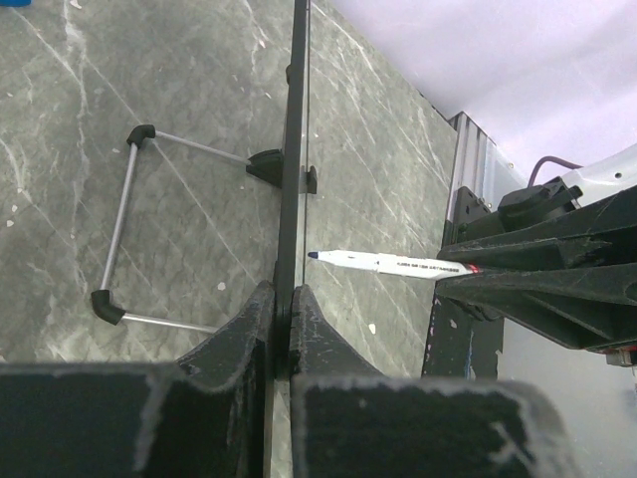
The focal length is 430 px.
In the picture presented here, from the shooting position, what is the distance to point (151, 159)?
1.109 feet

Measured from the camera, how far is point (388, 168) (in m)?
0.542

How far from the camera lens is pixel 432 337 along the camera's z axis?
464mm

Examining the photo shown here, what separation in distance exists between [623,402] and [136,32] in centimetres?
85.2

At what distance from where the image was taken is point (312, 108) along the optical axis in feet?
1.622

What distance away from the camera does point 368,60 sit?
624 mm

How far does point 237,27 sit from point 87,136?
237mm

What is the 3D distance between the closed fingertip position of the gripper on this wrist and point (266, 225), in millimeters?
241

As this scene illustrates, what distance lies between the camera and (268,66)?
47.5cm

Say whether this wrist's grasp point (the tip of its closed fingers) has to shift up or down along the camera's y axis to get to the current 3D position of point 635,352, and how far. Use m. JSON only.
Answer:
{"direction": "down", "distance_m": 0.034}

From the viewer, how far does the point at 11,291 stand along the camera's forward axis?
24.5 centimetres

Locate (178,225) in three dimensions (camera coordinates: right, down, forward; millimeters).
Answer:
(-109, -10, 330)

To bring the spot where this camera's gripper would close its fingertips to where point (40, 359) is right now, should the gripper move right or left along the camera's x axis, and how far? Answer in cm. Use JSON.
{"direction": "left", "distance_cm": 15.0}

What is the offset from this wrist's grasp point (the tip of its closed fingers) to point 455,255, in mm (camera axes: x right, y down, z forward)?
(78, -10, 64)

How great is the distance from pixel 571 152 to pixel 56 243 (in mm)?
792

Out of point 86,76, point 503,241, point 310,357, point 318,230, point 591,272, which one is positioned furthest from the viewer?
point 318,230

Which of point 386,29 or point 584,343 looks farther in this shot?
point 386,29

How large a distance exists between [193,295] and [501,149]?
2.184 ft

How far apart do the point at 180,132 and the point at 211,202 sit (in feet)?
0.223

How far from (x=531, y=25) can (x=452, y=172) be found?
0.237m

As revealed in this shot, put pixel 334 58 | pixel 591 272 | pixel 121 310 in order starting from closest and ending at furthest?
1. pixel 591 272
2. pixel 121 310
3. pixel 334 58

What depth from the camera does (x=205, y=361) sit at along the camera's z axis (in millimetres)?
80

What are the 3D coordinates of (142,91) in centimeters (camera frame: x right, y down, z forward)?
(-14.9, -12.5, 35.8)

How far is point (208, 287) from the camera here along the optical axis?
32.6cm

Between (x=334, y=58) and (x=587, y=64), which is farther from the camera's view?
(x=587, y=64)

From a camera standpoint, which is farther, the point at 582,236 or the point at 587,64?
the point at 587,64

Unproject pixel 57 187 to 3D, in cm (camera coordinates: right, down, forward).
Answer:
(-17.7, -3.5, 28.4)
